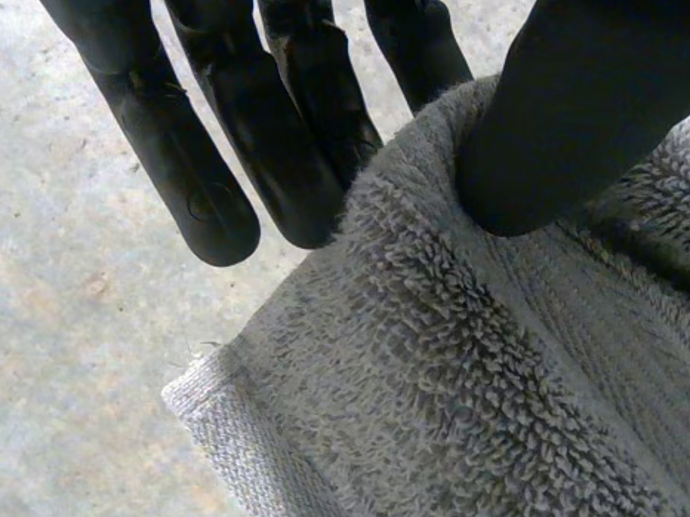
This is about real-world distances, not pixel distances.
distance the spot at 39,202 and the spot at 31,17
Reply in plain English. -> Straight-line distance, the spot at 39,202 to the spot at 31,17: 20.8 cm.
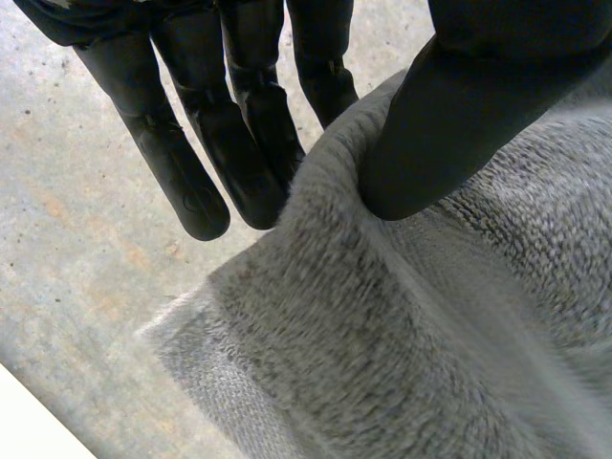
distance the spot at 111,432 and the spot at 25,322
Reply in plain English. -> Straight-line distance, the spot at 111,432 to the spot at 25,322: 23.4 cm.
